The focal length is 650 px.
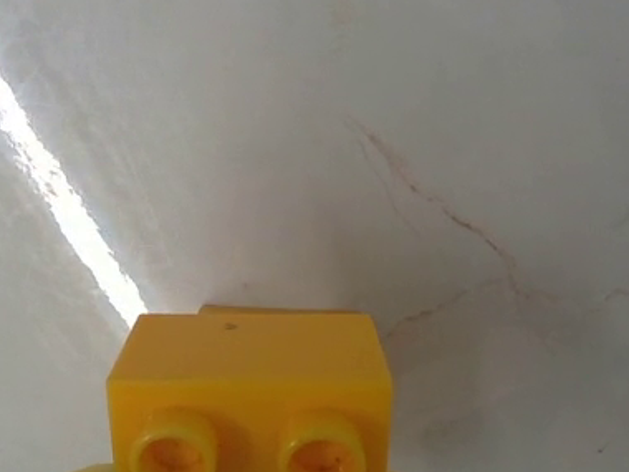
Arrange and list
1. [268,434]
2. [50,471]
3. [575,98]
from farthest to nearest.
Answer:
[50,471] > [575,98] > [268,434]

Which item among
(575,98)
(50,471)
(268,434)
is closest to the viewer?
(268,434)

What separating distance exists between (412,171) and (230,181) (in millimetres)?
33

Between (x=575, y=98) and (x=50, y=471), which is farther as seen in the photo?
(x=50, y=471)

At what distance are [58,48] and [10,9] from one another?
11 millimetres

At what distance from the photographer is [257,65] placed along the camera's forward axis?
0.116 metres

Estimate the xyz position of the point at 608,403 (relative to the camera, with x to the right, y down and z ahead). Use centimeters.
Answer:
(5.8, 3.3, 13.3)

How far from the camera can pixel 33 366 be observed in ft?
0.445

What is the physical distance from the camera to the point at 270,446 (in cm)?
7.1

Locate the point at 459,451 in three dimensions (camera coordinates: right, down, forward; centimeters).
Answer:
(3.0, 4.5, 13.8)

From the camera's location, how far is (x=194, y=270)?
5.04 inches

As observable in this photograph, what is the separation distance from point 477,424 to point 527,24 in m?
0.077

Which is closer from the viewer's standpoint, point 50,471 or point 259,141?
point 259,141

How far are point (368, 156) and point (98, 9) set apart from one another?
2.17 inches

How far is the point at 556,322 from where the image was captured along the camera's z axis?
12.9 cm

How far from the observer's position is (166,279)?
12.9 cm

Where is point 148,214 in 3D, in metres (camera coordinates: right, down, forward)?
(-0.033, -0.004, 0.125)

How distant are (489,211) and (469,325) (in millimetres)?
23

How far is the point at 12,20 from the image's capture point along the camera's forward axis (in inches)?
4.52

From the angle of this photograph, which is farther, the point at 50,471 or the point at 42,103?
the point at 50,471

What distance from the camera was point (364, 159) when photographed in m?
0.121

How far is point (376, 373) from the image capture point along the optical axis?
0.238 ft

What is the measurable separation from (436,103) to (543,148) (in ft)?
0.067
